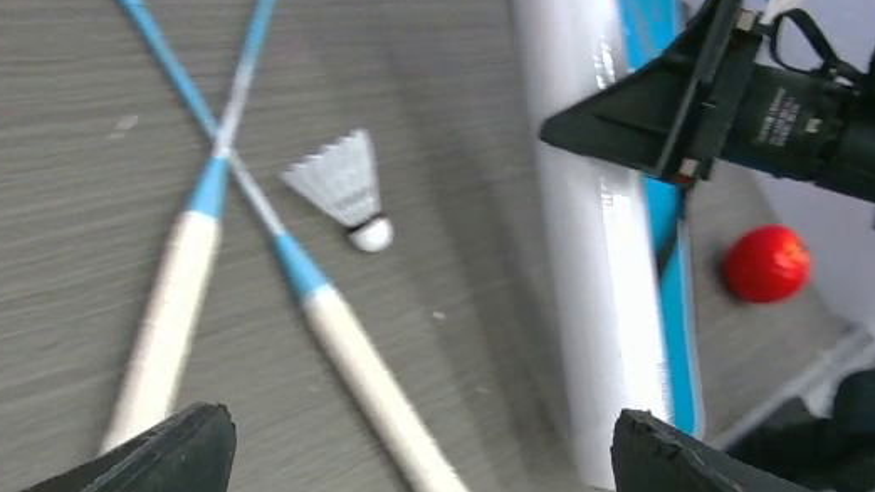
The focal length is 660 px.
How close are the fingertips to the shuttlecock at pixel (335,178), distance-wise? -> 12.1 inches
